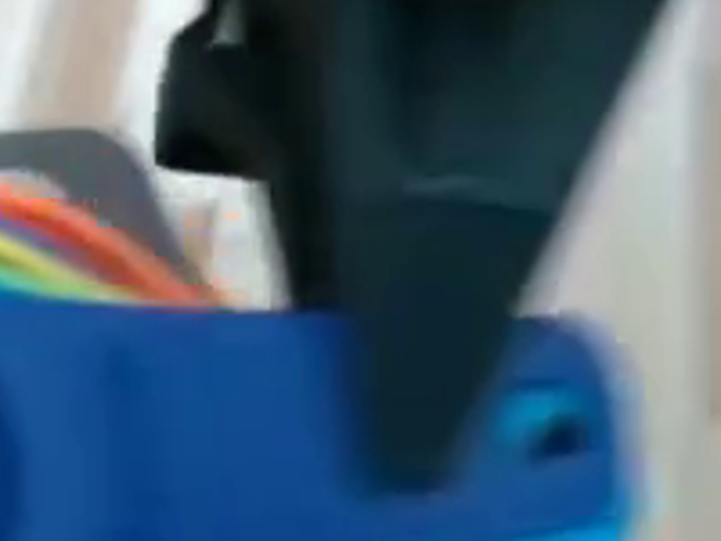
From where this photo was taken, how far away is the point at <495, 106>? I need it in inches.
5.8 in.
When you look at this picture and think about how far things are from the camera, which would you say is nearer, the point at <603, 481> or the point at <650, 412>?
The point at <603, 481>.
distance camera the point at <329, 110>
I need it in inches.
5.6 in.
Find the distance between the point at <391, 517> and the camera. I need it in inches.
5.5 in.
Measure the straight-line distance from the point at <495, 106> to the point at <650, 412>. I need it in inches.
6.3 in.
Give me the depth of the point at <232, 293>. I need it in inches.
13.3 in.
